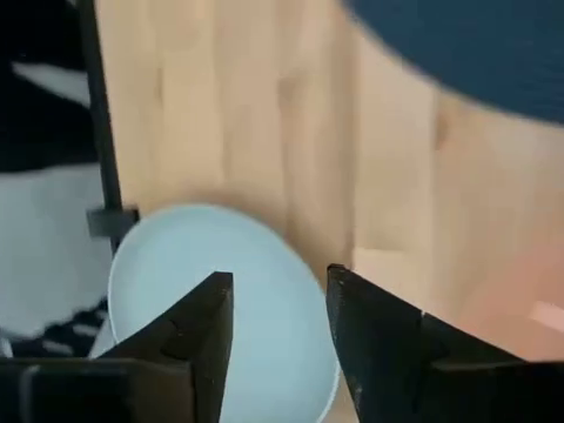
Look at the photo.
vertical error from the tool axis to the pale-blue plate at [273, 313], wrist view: down: 0.113 metres
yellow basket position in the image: not in frame
